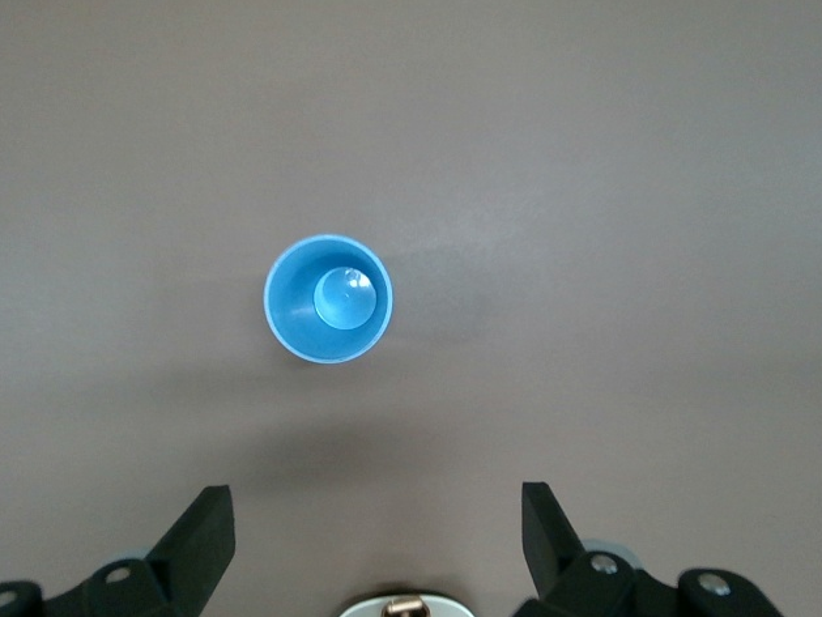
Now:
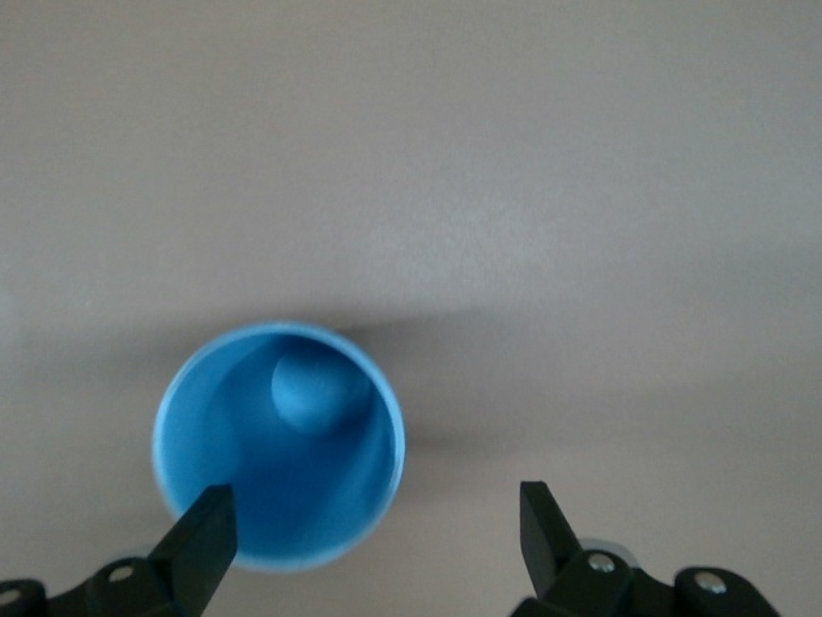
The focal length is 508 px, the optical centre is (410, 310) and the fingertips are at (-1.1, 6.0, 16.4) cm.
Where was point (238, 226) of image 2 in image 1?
[290, 198]
